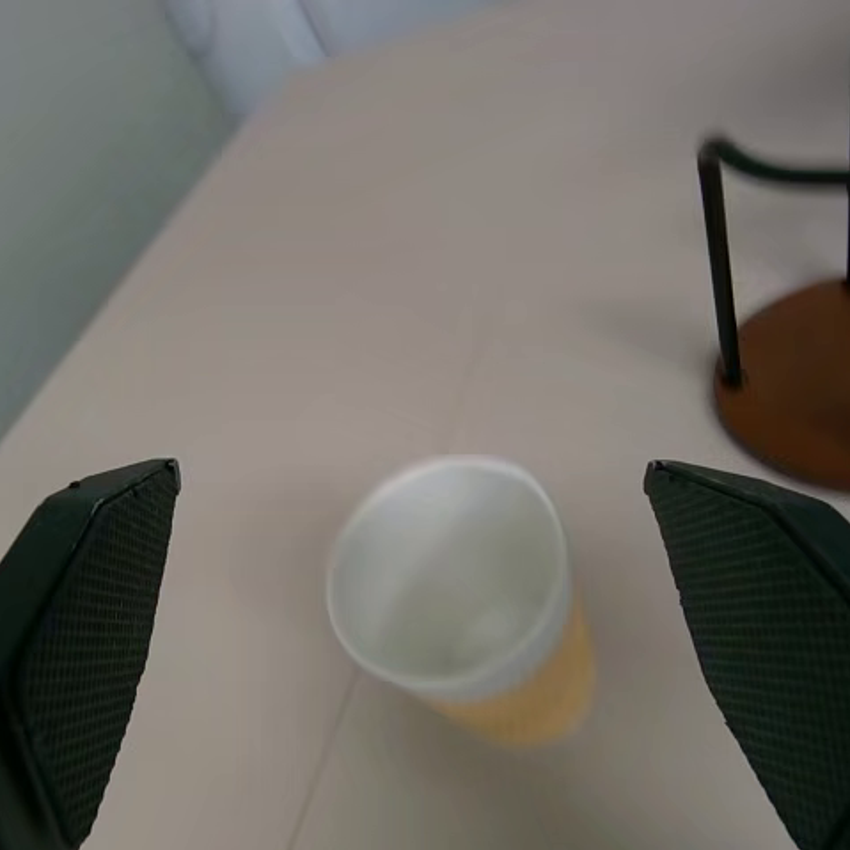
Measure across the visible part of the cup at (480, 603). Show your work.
True size: about 6.5 cm
Edge pixels: (339, 639), (571, 580)
Apparent size = sqrt((571 - 339)^2 + (639 - 580)^2) = 239 px
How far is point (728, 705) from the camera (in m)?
0.084
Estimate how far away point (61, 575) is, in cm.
6.6
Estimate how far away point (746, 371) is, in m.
0.277
